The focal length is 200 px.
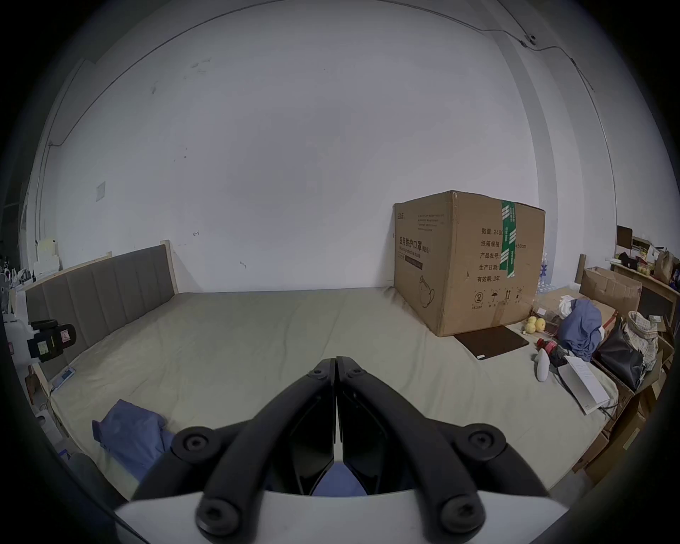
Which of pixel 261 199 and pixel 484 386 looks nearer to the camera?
pixel 484 386

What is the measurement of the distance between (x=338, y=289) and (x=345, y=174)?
2.172ft

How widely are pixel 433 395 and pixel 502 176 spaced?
1552mm

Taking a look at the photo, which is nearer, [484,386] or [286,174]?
[484,386]

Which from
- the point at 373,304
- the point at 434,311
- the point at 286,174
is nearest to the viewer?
the point at 434,311

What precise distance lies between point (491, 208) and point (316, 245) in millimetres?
886

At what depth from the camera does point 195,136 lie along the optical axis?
0.90 m

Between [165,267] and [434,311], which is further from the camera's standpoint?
[165,267]

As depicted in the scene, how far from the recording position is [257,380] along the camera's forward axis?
0.45 metres

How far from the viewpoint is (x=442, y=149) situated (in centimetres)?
101.2

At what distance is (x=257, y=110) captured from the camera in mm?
905

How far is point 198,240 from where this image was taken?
3.541 feet

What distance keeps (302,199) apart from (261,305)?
2.021 feet

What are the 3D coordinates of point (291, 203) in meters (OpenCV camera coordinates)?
(-0.274, -0.391, 1.073)

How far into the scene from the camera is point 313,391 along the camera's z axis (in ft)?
0.24

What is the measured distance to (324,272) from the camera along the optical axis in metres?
1.18

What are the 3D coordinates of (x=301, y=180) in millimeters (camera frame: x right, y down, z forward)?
(-215, -515, 1045)

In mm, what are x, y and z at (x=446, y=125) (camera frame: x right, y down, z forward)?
(695, -956, 963)

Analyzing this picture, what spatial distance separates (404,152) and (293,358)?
1.20m

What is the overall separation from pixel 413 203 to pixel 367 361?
68.8 cm

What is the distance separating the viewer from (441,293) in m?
0.63

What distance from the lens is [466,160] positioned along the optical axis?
1029mm

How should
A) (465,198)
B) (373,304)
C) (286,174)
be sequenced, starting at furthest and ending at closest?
(286,174) > (373,304) > (465,198)
